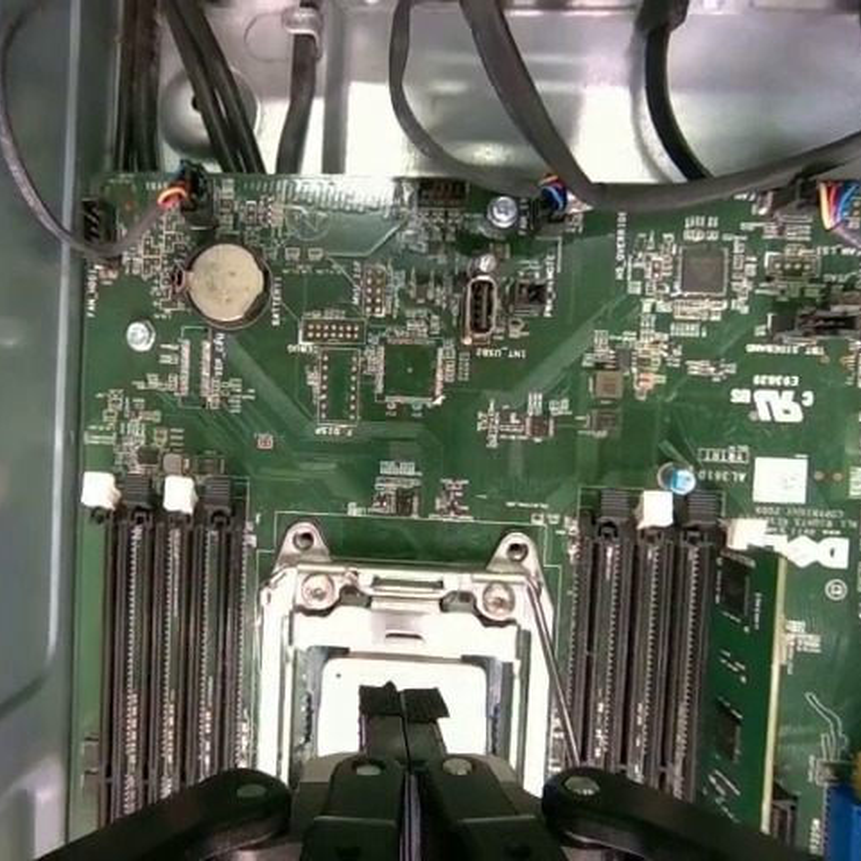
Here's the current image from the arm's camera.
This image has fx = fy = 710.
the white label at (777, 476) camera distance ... 0.181 m
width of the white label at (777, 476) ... 0.013 m
